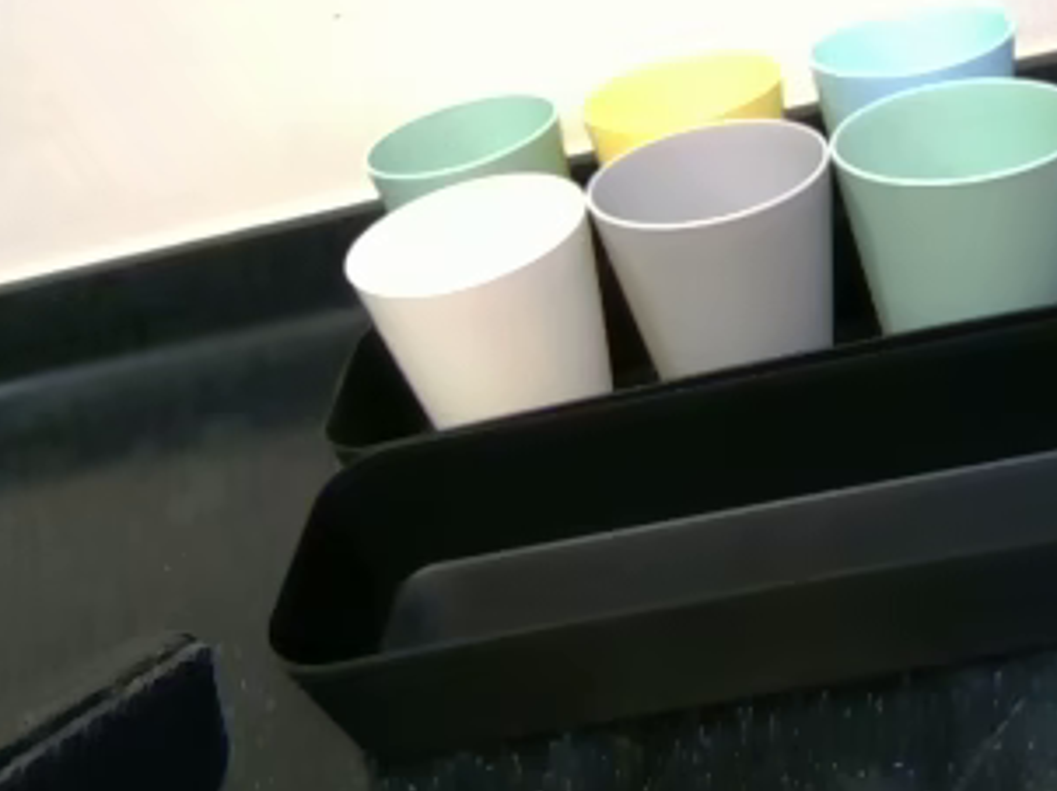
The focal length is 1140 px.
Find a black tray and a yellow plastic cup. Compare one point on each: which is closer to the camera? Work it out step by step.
Black tray: pixel (1016, 488), depth ~ 33.6 cm
Yellow plastic cup: pixel (691, 92), depth ~ 45.4 cm
Compare the depths: 33.6 < 45.4
Closer to the camera: black tray
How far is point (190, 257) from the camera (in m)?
0.512
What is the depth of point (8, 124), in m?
0.492
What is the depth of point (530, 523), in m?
0.353
